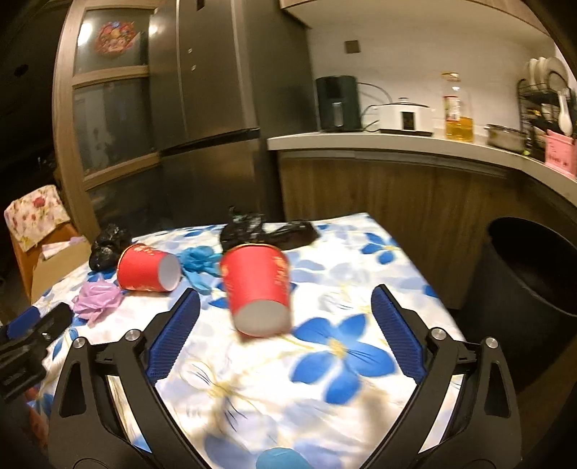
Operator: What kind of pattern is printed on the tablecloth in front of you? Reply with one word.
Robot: Floral
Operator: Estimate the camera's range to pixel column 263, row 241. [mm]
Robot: 292 millimetres
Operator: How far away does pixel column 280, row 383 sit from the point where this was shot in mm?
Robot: 148 millimetres
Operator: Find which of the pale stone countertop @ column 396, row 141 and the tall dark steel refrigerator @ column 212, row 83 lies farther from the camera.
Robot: The tall dark steel refrigerator
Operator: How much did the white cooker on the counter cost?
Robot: Can't tell from the photo.
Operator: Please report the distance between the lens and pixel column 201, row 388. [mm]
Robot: 144 millimetres
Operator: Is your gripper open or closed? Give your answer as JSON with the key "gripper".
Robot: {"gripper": "open"}
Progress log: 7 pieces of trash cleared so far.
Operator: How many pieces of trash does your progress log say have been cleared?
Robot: 7 pieces
